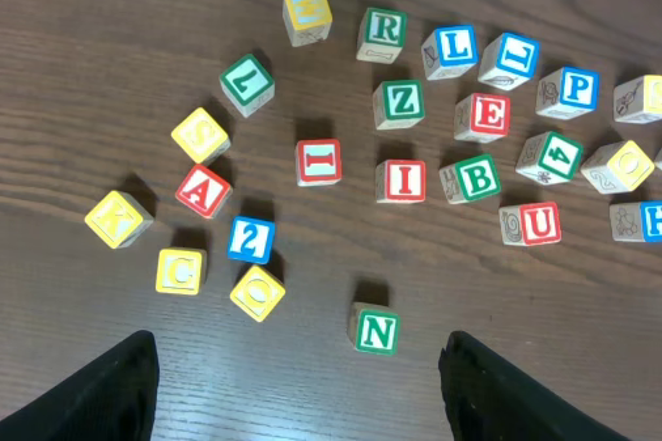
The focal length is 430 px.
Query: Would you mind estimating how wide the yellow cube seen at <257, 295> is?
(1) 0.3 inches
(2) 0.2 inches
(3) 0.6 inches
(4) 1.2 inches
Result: 4
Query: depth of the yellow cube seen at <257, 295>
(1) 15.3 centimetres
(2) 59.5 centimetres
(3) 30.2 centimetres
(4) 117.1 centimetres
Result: 3
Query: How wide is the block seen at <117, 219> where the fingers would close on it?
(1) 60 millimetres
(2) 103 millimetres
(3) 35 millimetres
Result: 3
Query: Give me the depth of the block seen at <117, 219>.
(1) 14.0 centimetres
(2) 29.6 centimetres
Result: 2
